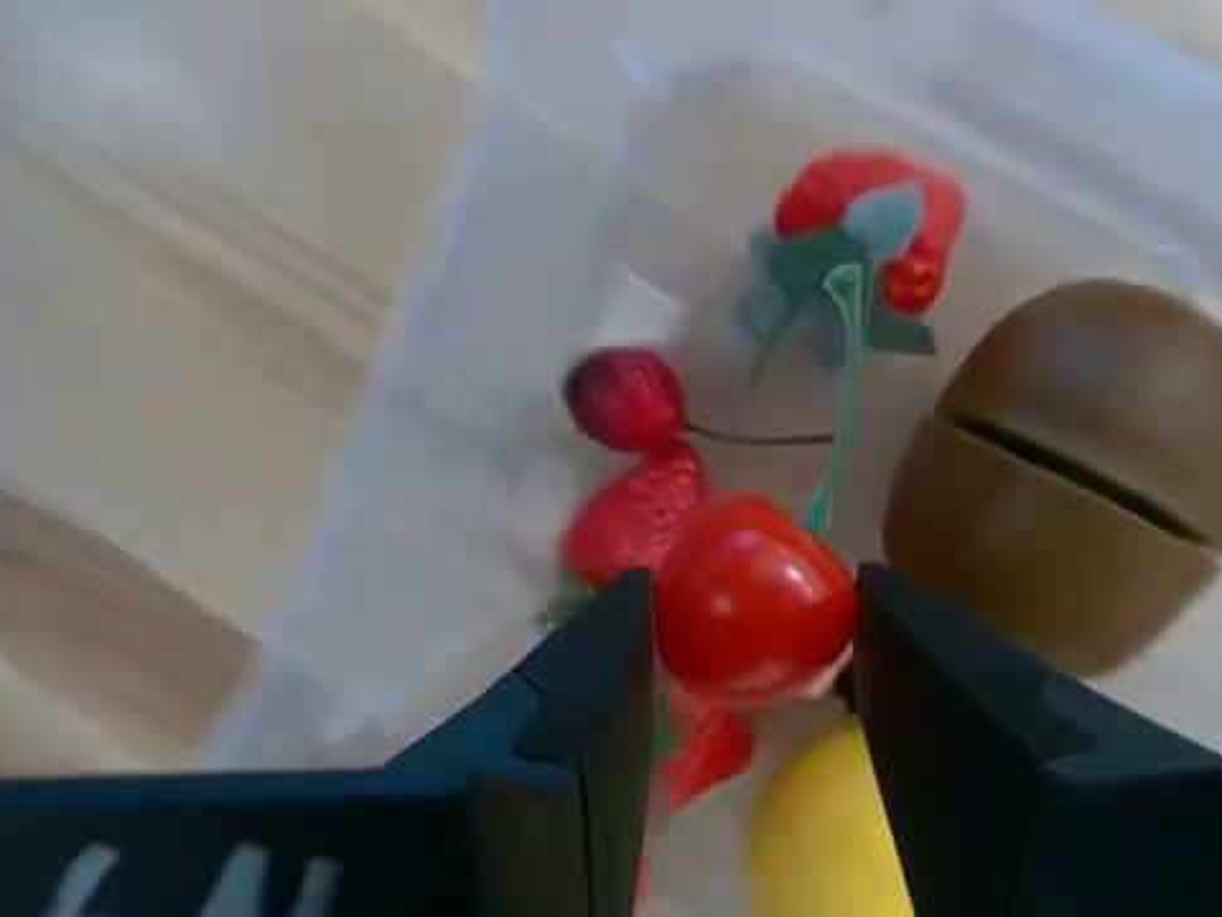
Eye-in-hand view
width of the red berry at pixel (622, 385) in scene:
1 inch
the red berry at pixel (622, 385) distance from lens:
6 inches
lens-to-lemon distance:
6 inches
